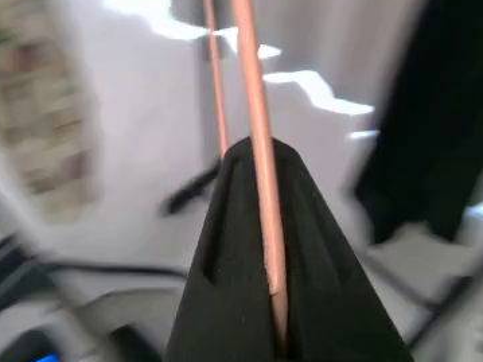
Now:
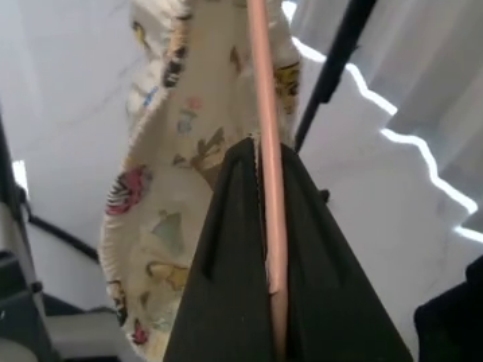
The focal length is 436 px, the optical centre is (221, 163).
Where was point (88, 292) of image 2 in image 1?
[81, 298]
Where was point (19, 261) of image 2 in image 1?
[15, 245]
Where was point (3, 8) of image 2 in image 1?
out of view
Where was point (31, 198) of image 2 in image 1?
out of view
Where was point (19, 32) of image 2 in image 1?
out of view
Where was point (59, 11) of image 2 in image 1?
out of view
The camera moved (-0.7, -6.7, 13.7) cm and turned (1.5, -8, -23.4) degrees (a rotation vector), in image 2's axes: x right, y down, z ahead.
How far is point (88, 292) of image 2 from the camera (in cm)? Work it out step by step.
Same point in image 1: (81, 298)
Lens distortion: small
Corrected for the turn = (81, 298) rotated by (-1.5, 8, 23.4) degrees = (101, 252)
Parallax in y = 252 − 292 = -40 px
Pixels from centre = 252 − 163 = 89 px
Depth = (focal length × move down − pixels from centre × move ahead) / parallax = (436 × (-6.7) − 89 × 13.7) / (-40) = (-2921.2 − 1219.3) / (-40) = -4140.5 / (-40) = 103.5 cm
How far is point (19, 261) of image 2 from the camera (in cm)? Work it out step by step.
Same point in image 1: (15, 245)
Lens distortion: small
Corrected for the turn = (15, 245) rotated by (-1.5, 8, 23.4) degrees = (67, 179)
Parallax in y = 179 − 261 = -82 px
Pixels from centre = 179 − 163 = 16 px
Depth = (focal length × move down − pixels from centre × move ahead) / parallax = (436 × (-6.7) − 16 × 13.7) / (-82) = (-2921.2 − 219.2) / (-82) = -3140.4 / (-82) = 38.3 cm
